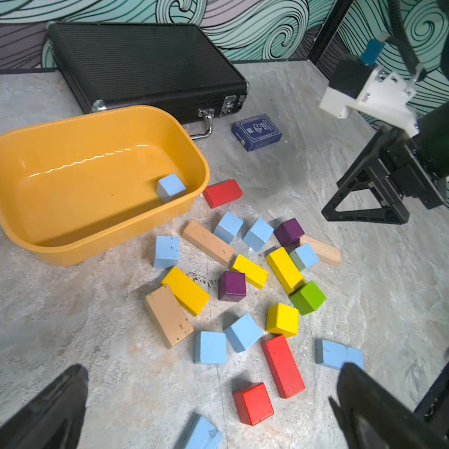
Which side is the red cube near (252, 403) on compared to the yellow-orange plastic tub near (73, 173) in the image, right or left?
right
Which is it in the photo: is the blue cube near (210, 342) to the left or to the right of the yellow-orange plastic tub near (73, 173)?
right
If we drive the gripper forward 38 cm, do the fingertips go past the point where they'd be even with the yellow-orange plastic tub near (73, 173)?
Yes.
Looking at the photo, should the gripper move up or down to increase its distance from the red cube near (252, 403)?
up
In the photo, compared with the yellow-orange plastic tub near (73, 173), is the red cube near (252, 403) down or up?
down
